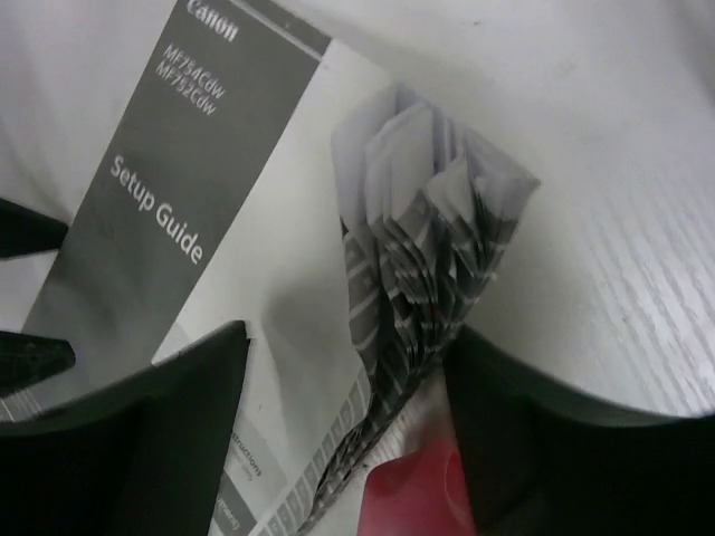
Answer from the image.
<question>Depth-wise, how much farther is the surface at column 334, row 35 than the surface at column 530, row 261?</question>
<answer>roughly 2.5 centimeters</answer>
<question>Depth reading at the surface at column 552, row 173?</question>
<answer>roughly 13.7 centimeters</answer>
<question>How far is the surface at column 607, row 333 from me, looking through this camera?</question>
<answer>roughly 13.3 centimeters</answer>
